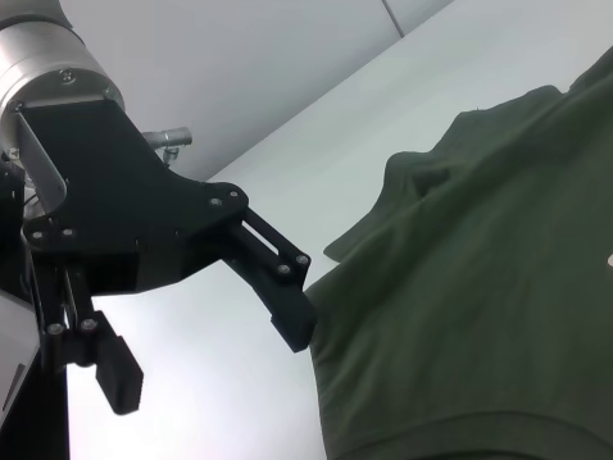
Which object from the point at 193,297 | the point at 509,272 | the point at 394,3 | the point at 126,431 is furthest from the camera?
the point at 394,3

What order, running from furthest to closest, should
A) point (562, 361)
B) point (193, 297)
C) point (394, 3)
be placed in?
1. point (394, 3)
2. point (193, 297)
3. point (562, 361)

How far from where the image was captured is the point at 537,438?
344 millimetres

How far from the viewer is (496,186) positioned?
0.495 m

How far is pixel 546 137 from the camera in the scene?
19.79 inches

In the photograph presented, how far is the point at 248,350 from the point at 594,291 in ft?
0.755

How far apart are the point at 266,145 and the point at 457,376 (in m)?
0.439

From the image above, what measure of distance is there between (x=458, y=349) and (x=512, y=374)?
0.038 m

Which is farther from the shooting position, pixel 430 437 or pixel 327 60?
pixel 327 60

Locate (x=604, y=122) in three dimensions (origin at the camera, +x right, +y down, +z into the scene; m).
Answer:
(0.187, -0.068, 0.485)

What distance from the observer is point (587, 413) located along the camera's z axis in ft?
1.116

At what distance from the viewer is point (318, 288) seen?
501mm

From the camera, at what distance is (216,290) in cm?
60.6

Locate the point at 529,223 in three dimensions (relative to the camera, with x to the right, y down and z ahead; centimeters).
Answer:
(13.0, -0.4, 45.2)

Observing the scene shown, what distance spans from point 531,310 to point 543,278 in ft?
0.069

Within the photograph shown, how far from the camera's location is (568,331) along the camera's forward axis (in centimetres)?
37.9

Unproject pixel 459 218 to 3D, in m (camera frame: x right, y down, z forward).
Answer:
(0.096, -0.007, 0.487)

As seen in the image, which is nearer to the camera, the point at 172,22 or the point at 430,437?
the point at 430,437

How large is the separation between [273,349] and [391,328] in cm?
9.1

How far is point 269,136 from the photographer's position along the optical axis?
2.626 feet

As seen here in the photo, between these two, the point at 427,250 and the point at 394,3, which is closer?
the point at 427,250

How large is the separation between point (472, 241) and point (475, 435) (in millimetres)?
135

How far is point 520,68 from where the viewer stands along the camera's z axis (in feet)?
2.001
